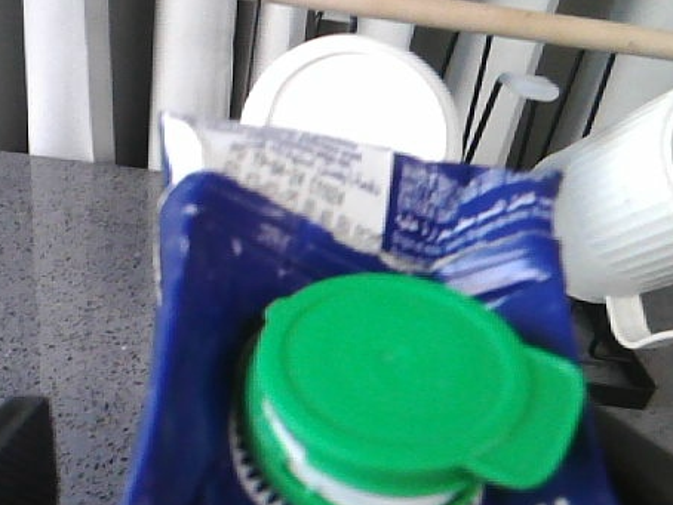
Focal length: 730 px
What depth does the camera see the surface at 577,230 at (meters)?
0.329 m.
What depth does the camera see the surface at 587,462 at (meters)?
0.081 m.
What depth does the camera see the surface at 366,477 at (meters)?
0.072 m.
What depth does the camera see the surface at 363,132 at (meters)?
0.273 m.
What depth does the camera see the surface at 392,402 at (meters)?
0.077 m.
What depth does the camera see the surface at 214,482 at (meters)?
0.076 m.
